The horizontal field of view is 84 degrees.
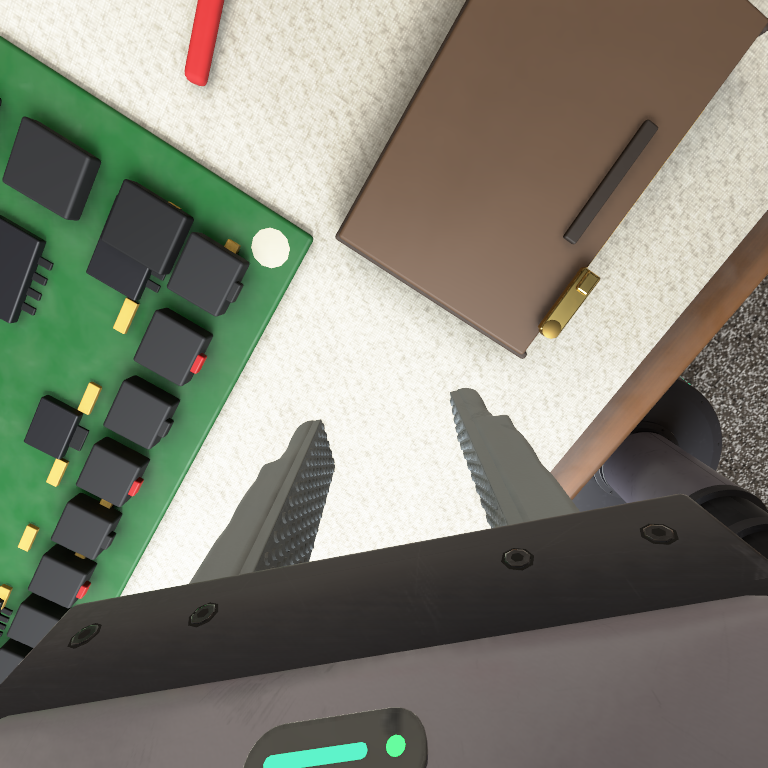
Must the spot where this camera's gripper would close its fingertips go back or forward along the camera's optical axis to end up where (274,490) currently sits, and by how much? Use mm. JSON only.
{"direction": "back", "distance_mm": 58}

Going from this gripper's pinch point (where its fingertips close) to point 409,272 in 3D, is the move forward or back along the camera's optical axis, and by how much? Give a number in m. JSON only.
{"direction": "forward", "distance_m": 0.171}

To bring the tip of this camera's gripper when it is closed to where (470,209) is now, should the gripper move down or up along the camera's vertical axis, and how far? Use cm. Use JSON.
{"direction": "up", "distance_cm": 16.1}

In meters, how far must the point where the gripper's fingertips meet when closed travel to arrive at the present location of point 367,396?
0.259

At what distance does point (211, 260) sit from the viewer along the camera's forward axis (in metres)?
0.375

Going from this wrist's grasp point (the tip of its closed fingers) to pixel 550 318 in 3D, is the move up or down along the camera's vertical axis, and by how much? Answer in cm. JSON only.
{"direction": "up", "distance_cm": 7.5}

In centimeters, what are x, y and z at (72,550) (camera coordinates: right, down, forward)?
(-34.5, 18.4, 46.7)

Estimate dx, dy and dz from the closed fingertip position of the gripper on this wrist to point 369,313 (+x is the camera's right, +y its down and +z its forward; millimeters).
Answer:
(-17, -90, 233)

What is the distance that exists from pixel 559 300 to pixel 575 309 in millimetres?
15

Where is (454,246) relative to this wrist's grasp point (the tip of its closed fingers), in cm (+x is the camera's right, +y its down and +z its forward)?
(5.5, -13.4, 16.5)

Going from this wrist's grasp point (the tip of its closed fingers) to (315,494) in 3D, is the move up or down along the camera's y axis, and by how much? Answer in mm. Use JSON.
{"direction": "down", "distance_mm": 19}

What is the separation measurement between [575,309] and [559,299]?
0.016m

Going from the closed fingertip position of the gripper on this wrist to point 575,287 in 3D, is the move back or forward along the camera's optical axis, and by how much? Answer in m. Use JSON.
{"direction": "forward", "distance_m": 0.162}

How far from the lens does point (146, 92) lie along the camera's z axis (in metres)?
0.366

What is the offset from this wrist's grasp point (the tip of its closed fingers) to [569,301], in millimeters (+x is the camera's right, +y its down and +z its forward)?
(151, -89, 166)

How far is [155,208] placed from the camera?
0.367 metres

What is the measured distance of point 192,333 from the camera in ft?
1.294

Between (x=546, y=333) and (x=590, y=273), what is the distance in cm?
5.7

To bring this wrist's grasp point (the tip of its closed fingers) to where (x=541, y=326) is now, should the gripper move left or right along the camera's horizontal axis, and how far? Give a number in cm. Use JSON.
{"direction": "right", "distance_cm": 13.1}

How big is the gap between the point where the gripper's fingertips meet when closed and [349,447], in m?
0.282
